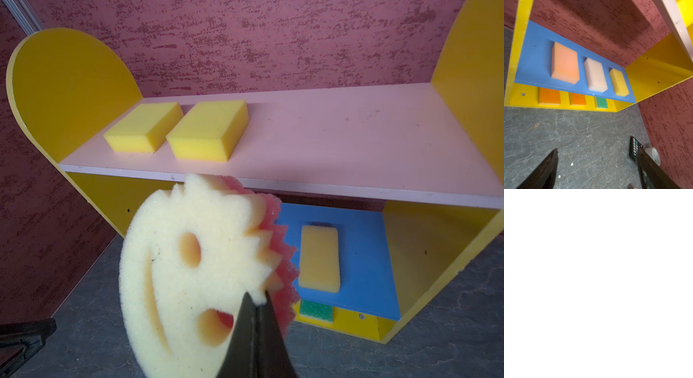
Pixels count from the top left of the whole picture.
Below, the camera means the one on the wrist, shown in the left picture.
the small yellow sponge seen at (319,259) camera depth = 0.396 m
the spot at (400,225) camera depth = 0.366 m
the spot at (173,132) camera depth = 0.247 m
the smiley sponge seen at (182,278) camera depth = 0.106 m
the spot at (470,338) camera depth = 0.419 m
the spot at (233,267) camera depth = 0.088 m
